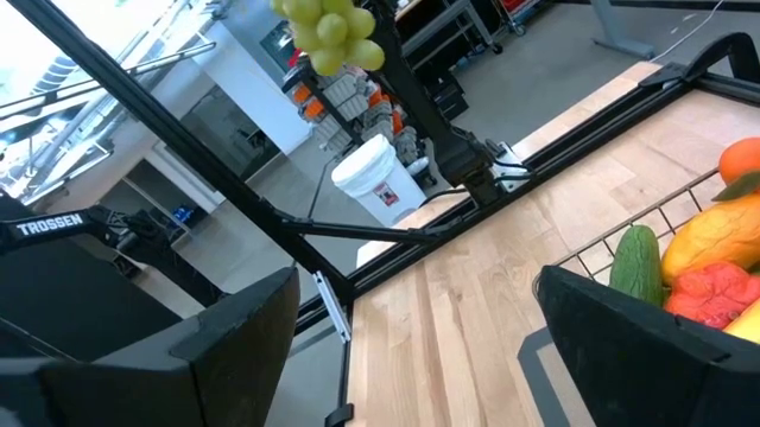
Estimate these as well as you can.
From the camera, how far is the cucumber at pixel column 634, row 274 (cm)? 33.5
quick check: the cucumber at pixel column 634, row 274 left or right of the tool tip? right
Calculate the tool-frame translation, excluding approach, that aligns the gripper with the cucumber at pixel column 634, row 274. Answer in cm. 21.2 to the right, 11.1 down
